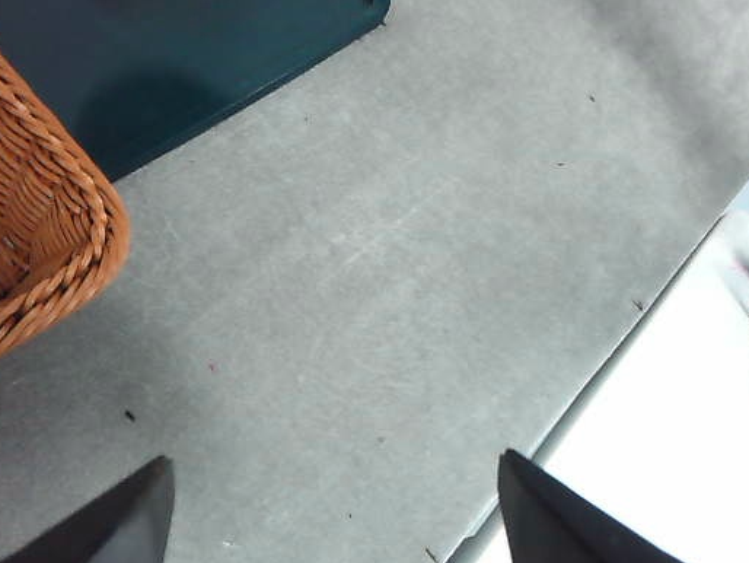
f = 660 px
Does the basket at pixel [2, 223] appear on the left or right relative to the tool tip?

For the basket at pixel [2, 223], it's left.

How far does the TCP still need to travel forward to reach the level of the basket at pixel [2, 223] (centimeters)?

That'd be 18.4 cm.

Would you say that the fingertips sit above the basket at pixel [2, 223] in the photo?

No.

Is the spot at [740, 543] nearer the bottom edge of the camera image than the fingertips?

Yes.

